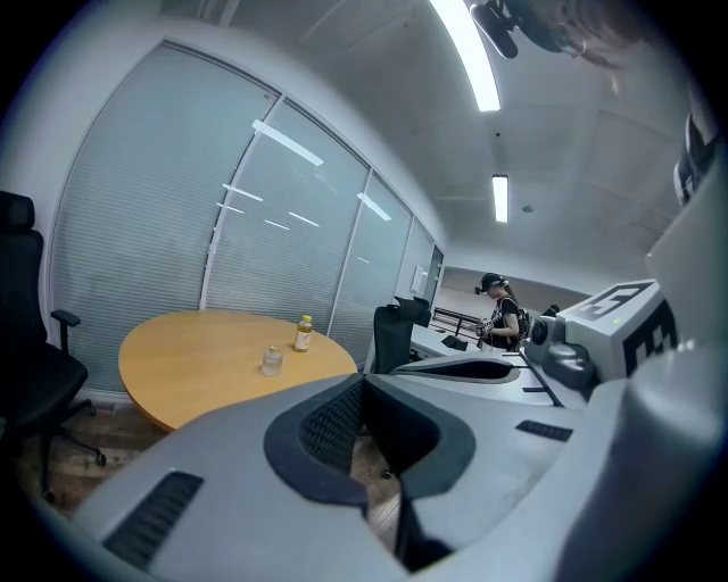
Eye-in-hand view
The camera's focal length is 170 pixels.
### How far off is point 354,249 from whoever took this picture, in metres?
Looking through the camera, point 354,249 is about 1.720 metres away.

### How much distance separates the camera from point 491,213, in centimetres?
Looking through the camera, point 491,213 is about 307.1 centimetres away.

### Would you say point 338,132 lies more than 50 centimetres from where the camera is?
Yes

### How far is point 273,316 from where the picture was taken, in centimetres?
Point 273,316 sits 123.8 centimetres from the camera.

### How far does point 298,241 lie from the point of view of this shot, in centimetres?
Point 298,241 is at a depth of 126.7 centimetres.

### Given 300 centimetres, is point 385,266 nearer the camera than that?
Yes

